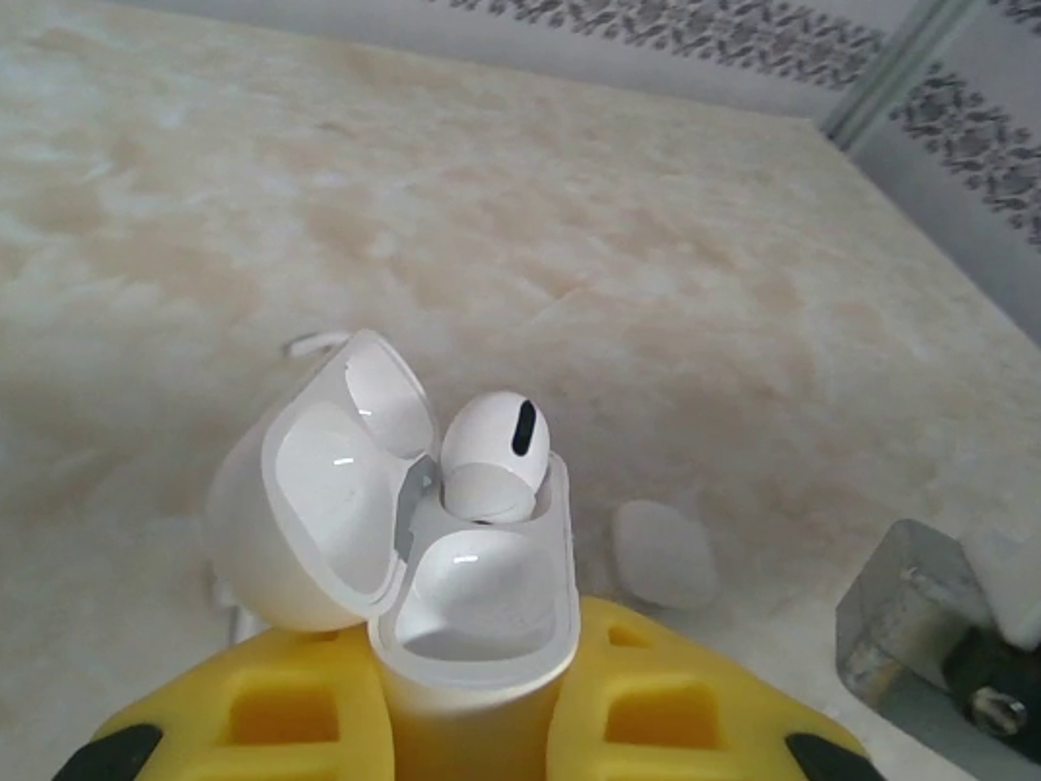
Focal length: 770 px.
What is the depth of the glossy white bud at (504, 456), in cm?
10.8
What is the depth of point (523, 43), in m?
0.633
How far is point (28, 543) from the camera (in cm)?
24.6
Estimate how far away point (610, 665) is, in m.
0.073
